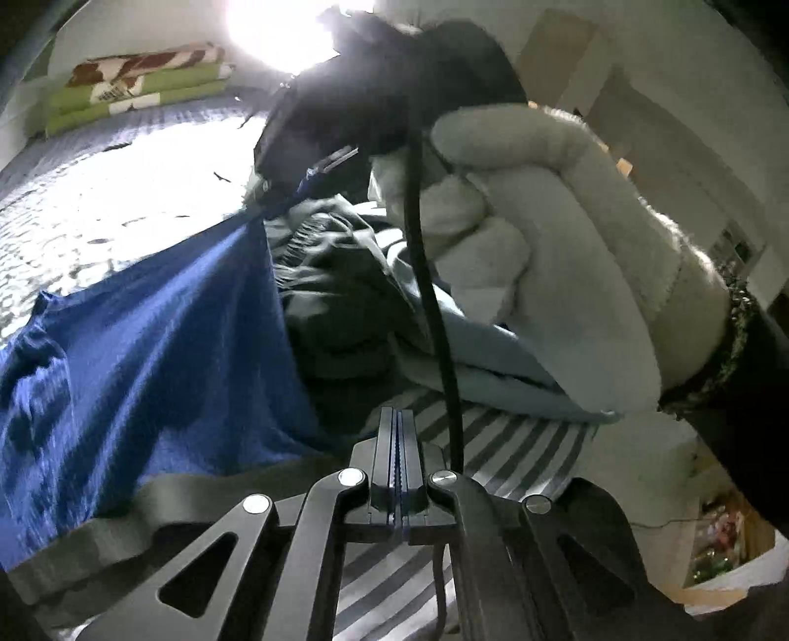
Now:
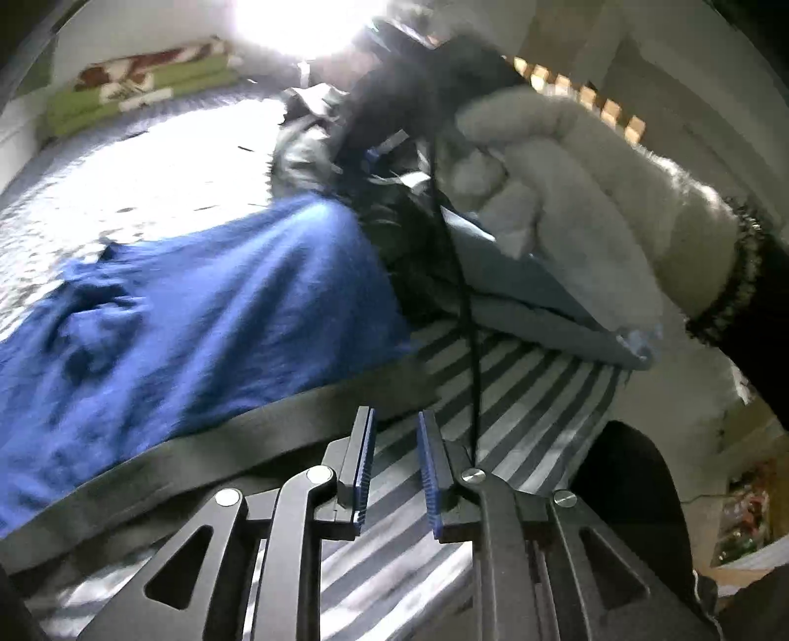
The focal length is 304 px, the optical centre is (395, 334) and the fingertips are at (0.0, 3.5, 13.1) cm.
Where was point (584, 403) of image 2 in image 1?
[548, 464]
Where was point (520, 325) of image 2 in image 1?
[488, 394]
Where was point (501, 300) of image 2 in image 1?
[471, 369]
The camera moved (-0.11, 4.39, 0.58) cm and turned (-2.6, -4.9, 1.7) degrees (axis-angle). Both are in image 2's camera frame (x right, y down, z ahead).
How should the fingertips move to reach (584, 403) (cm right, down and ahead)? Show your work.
In image 1: (548, 464)
Lens distortion: too large to triangulate
Depth by eye ≈ 21.2 cm
Right of the camera ≈ 15.6 cm
Down from the camera ≈ 5.7 cm
From the fingertips = (right, down, depth) - fingertips = (15.6, 5.7, 21.2) - (0.0, 3.5, 13.1) = (15.6, 2.2, 8.1) cm
Would closing now pinch that exact spot? no
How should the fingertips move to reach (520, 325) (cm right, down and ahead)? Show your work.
In image 1: (488, 394)
Lens distortion: small
Corrected for the turn = (488, 394) rotated by (2.6, 4.9, -1.7) degrees = (518, 378)
Disparity in y = 378 - 325 = 53 px
Pixels from centre = 378 - 334 = 44 px
Depth = (focal length * move down - pixels from centre * move ahead) / disparity = (304 * 4.39 - 44 * 0.58) / 53 = (1334.56 - 25.52) / 53 = 1309.04 / 53 = 24.7 cm
Right of the camera ≈ 10.8 cm
Down from the camera ≈ -0.8 cm
From the fingertips = (right, down, depth) - fingertips = (10.8, -0.8, 24.7) - (0.0, 3.5, 13.1) = (10.8, -4.3, 11.6) cm
Would closing now pinch that exact spot? no
